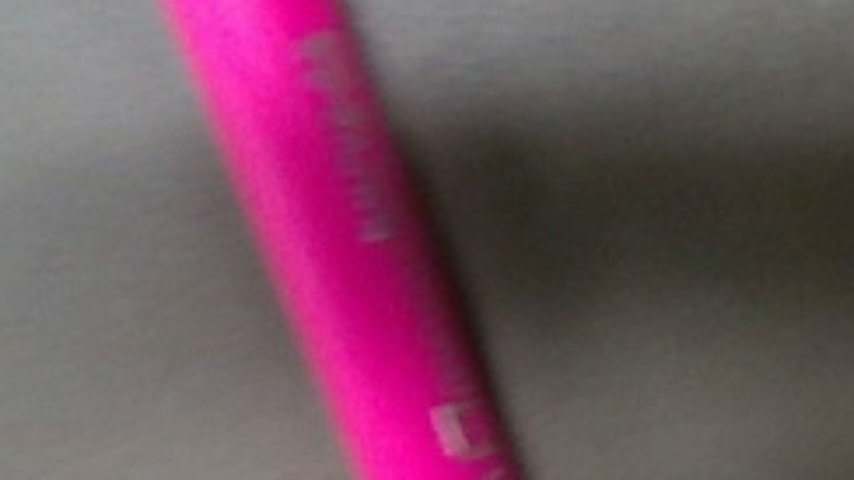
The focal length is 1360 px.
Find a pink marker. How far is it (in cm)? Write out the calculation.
Pixel: (372, 320)
Edges: (324, 397), (473, 336)
Apparent size = sqrt((473 - 324)**2 + (397 - 336)**2) = 161 px
True size ~ 1.7 cm
Depth = focal length * true size / apparent size = 1360 * 1.7 / 161 = 14.4 cm
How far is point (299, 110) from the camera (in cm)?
13.4
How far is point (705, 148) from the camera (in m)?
0.14
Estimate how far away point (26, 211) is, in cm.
14.5
